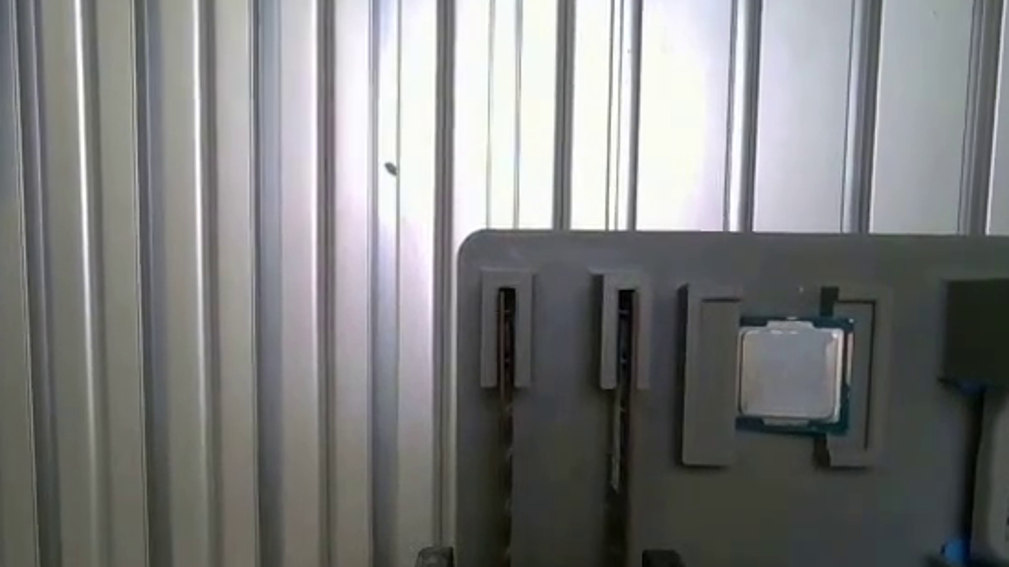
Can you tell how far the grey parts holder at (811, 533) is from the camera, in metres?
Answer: 0.241 metres
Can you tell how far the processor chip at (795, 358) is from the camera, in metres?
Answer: 0.228 metres
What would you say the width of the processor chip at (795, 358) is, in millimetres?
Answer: 34 millimetres
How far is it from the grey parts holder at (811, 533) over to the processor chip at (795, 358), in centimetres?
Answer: 6.1 centimetres
